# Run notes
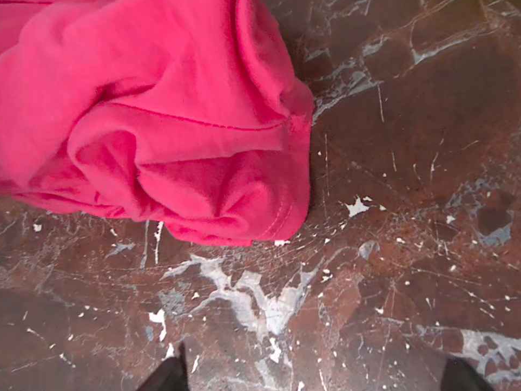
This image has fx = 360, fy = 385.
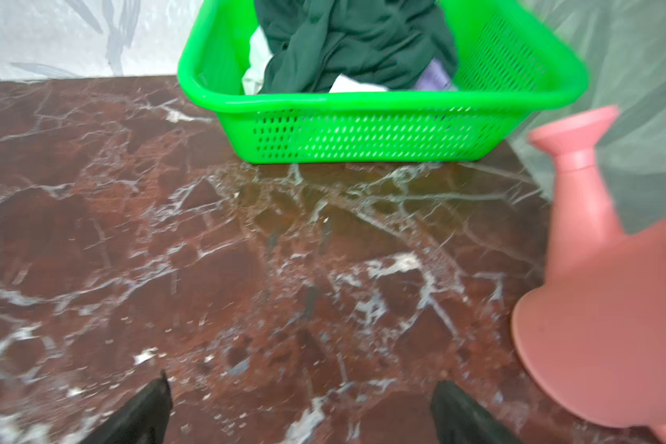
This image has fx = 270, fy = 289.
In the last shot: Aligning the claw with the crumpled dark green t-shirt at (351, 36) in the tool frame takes 55 millimeters to the right and 135 millimeters up.
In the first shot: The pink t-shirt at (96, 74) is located 136 millimeters from the end effector's fingertips.
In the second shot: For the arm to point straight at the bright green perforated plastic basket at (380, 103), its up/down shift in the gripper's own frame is 82 millimeters up.
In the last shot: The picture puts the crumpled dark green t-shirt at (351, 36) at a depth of 256 millimeters.
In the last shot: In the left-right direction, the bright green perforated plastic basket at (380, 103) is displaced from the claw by 71 millimeters to the right.
